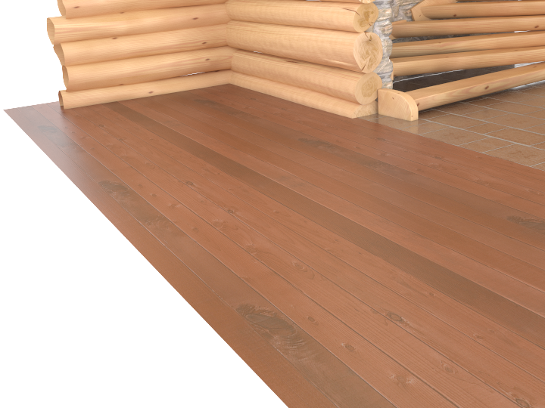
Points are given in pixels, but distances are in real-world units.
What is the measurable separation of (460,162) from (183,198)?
2260 mm

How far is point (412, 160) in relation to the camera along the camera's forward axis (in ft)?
18.3

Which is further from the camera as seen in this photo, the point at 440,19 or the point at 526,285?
the point at 440,19

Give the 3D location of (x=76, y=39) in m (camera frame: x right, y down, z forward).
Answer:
(-2.48, -2.08, 8.60)

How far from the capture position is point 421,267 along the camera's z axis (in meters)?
3.72

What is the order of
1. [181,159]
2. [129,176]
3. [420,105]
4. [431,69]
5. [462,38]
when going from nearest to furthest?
[129,176], [181,159], [420,105], [431,69], [462,38]

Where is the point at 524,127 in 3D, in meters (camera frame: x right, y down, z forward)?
(2.40, -0.73, 6.30)

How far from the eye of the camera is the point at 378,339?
307cm

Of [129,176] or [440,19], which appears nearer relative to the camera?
[129,176]

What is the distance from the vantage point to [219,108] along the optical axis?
8105 millimetres

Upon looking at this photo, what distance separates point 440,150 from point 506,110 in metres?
1.63

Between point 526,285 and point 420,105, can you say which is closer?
point 526,285

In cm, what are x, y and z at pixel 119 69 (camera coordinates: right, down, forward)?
(-200, -176, 888)

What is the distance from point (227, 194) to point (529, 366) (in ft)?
9.36

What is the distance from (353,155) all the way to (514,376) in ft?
11.0

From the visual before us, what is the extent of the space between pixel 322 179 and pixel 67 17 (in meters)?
4.78

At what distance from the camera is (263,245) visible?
4171 millimetres

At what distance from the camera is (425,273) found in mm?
3651

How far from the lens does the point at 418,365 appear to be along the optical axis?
2.85 meters

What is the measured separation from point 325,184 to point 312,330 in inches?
84.0

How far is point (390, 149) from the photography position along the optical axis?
5.93 meters

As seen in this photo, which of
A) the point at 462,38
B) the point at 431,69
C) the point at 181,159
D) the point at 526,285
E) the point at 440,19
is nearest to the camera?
the point at 526,285

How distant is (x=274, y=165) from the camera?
5.76 m
